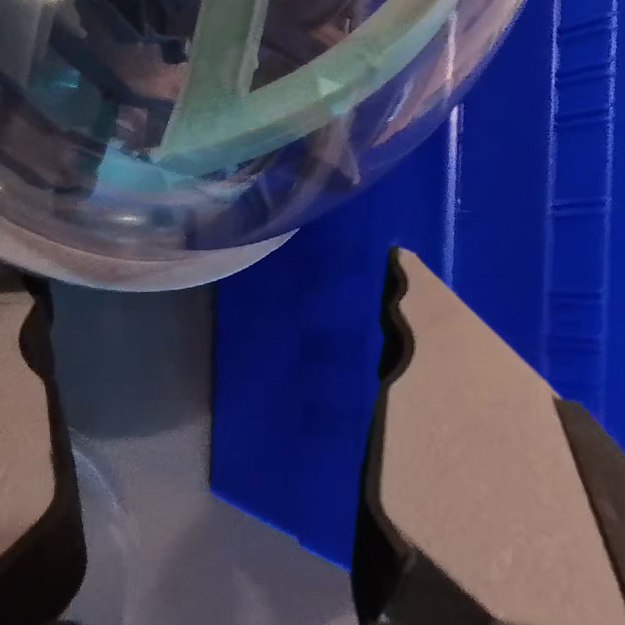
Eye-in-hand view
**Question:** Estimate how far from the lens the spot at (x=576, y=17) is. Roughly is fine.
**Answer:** approx. 35 cm

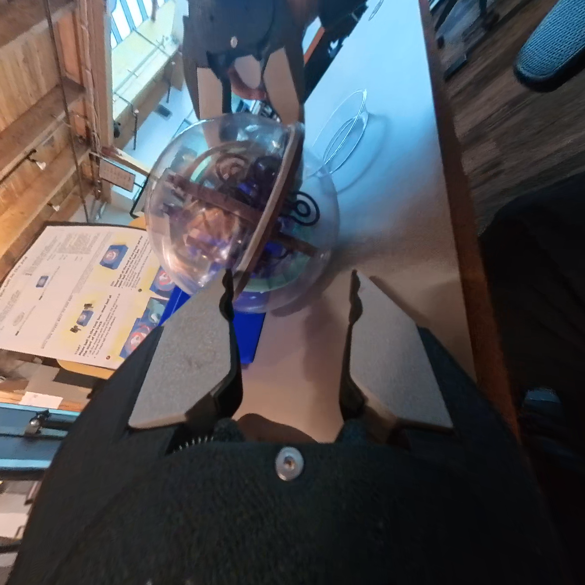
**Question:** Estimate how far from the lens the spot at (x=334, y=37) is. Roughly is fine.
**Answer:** approx. 143 cm

